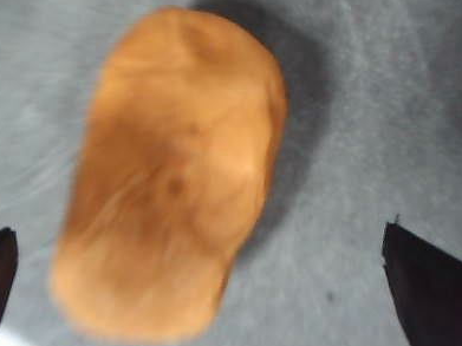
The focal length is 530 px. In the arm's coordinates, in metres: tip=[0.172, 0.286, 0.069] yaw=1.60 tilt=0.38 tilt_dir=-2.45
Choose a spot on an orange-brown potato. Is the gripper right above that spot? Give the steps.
Orange-brown potato: pixel (188, 105)
Spot straight below the gripper: (205, 242)
Offset right in the picture ≈ -0.004 m
Offset up in the picture ≈ 0.031 m
Picture right, in the arm's axes = (cos(yaw), sin(yaw)) = (cos(1.60), sin(1.60)) = (-0.029, 1.000)
Picture up, in the arm's axes = (-sin(yaw), cos(yaw)) = (-1.000, -0.029)
Move = offset right × picture right + offset up × picture up = -0.004 × (-0.029, 1.000) + 0.031 × (-1.000, -0.029) = (-0.031, -0.005) m
New position = tip + move = (0.172, 0.286) + (-0.031, -0.005) = (0.141, 0.281) m
Length of the move = √((-0.031)² + (-0.005)²) = 0.031 m
Lined up (within 0.02 m)? 0.031 ≥ 0.02, so no
